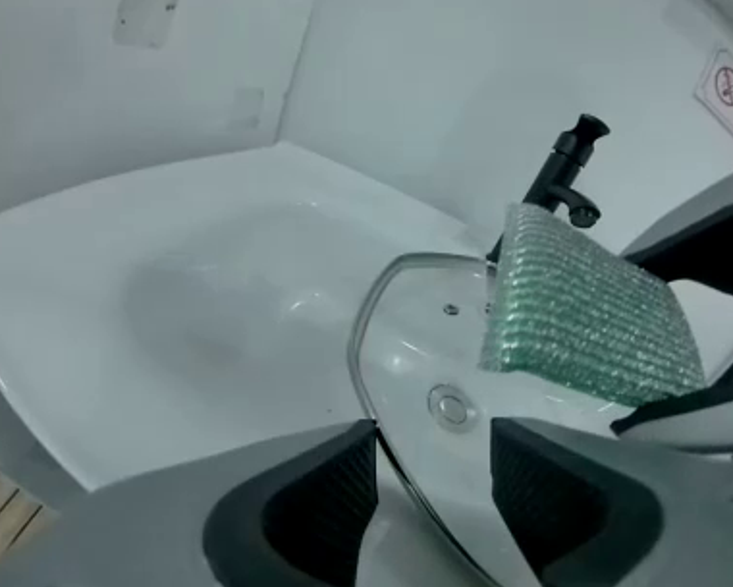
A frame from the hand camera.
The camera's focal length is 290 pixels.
(1) The surface at (342, 458) and the surface at (406, 45): distance?
A. 96.7 cm
B. 47.3 cm
Solution: B
(2) Need the farther of the surface at (272, 257) and the surface at (406, 45) from the camera.
A. the surface at (272, 257)
B. the surface at (406, 45)
Solution: B
(3) Please tell me the depth of the surface at (342, 458) as seen from the camera.
A. 11.3 cm
B. 7.3 cm
Solution: B
(4) Does the surface at (651, 145) fall at a range of less than 18 cm from the camera?
A. No
B. Yes
Solution: A
(5) What's farther from the viewpoint: the surface at (336, 194) or the surface at (579, 290)?
A. the surface at (336, 194)
B. the surface at (579, 290)
Solution: A
(6) How far is the surface at (355, 501) from where the picture was taken?
A. 7.9 cm
B. 3.6 cm
C. 5.3 cm
Solution: A
